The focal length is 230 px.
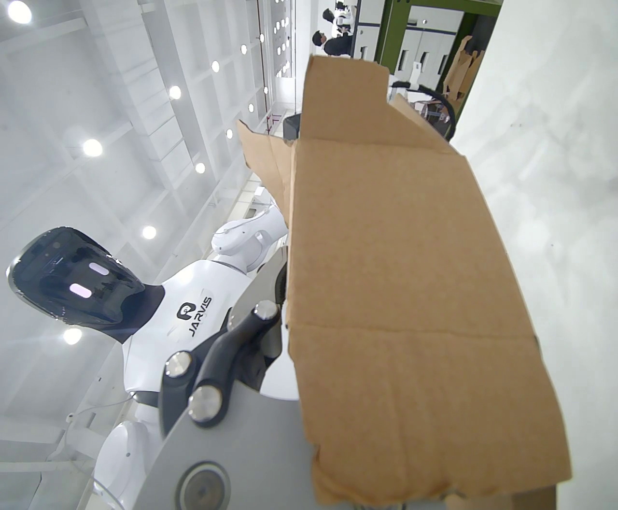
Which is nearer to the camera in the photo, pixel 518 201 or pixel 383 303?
pixel 383 303

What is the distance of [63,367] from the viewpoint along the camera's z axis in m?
3.349

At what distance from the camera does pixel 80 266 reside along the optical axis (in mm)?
412

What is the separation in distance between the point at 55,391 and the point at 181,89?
574.7 cm

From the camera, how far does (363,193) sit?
0.081 m

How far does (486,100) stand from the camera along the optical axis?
1.298ft

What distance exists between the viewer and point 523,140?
1.010ft

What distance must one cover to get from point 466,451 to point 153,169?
5466 mm

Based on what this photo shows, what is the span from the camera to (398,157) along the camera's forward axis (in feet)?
0.299

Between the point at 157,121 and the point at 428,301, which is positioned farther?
the point at 157,121

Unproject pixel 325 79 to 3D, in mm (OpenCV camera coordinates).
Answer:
(10, -64, 85)

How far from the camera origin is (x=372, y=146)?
9.5cm

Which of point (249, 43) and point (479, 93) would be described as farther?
point (249, 43)

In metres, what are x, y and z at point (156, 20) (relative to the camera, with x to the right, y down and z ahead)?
(-2.439, -3.874, 3.592)

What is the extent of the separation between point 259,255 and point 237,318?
0.557 meters

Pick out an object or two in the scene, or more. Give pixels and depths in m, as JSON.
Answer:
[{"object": "carton", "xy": [395, 289], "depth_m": 0.065}]

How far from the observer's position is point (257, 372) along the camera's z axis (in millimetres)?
74

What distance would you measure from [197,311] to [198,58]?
19.955 feet
